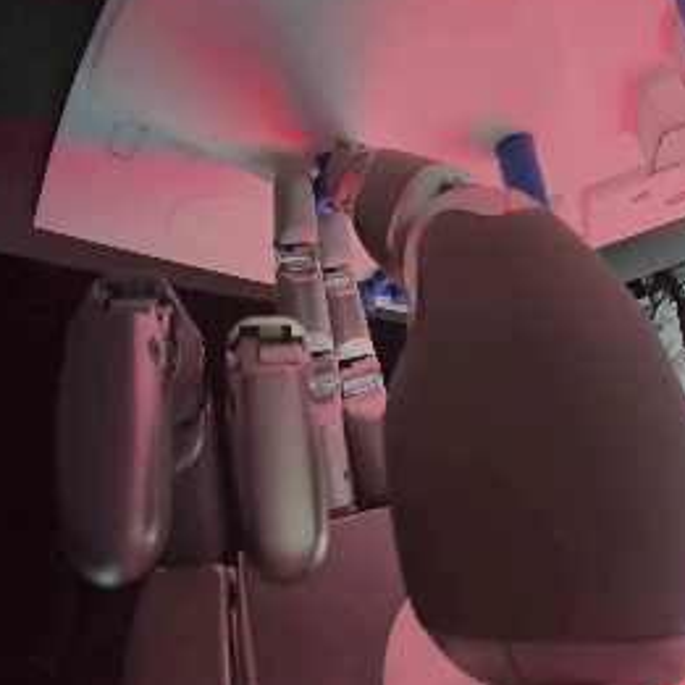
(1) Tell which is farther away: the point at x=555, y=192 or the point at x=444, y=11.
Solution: point at x=555, y=192
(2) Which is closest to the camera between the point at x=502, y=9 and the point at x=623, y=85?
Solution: point at x=502, y=9
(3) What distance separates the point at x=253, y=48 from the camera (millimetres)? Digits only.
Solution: 90
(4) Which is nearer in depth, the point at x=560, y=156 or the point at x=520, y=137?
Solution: point at x=520, y=137
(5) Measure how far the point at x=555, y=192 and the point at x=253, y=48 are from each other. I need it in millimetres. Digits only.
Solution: 184
